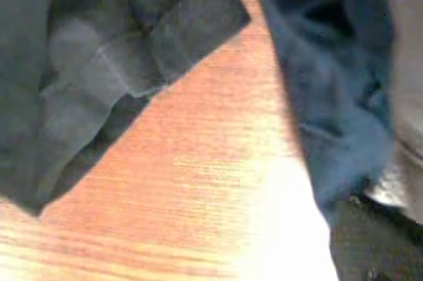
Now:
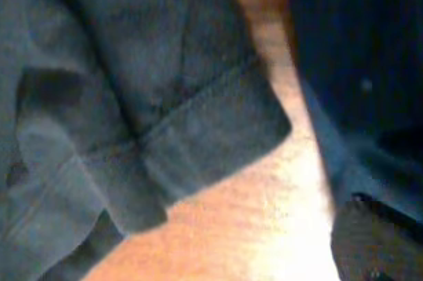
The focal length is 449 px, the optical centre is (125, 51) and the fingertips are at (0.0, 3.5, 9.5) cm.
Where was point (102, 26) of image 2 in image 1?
out of view
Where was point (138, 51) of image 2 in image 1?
out of view
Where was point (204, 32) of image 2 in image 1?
out of view
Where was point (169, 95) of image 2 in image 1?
[164, 2]
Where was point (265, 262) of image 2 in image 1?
[237, 136]
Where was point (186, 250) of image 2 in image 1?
[178, 132]
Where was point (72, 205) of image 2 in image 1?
[90, 101]
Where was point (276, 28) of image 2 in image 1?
out of view
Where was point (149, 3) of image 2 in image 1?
out of view
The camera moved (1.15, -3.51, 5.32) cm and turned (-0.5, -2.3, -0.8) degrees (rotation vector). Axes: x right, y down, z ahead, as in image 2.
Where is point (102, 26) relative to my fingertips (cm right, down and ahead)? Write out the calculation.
In image 1: out of view, so can't triangulate
Depth: about 13.9 cm
Right of the camera = (x - centre x) * depth / focal length = (102 - 125) * 13.9 / 449 = -0.7 cm
Down from the camera = (y - centre y) * depth / focal length = (26 - 51) * 13.9 / 449 = -0.8 cm
From the fingertips = (right, down, depth) - fingertips = (-0.7, -0.8, 13.9) - (0.0, 3.5, 9.5) = (-0.7, -4.3, 4.4) cm
If I closed now, would that point be between the fingertips? no
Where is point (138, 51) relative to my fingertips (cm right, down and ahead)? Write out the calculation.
In image 1: out of view, so can't triangulate
Depth: about 13.6 cm
Right of the camera = (x - centre x) * depth / focal length = (138 - 125) * 13.6 / 449 = 0.4 cm
Down from the camera = (y - centre y) * depth / focal length = (51 - 51) * 13.6 / 449 = 0.0 cm
From the fingertips = (right, down, depth) - fingertips = (0.4, 0.0, 13.6) - (0.0, 3.5, 9.5) = (0.4, -3.5, 4.1) cm
If I closed now, would that point be between the fingertips? no
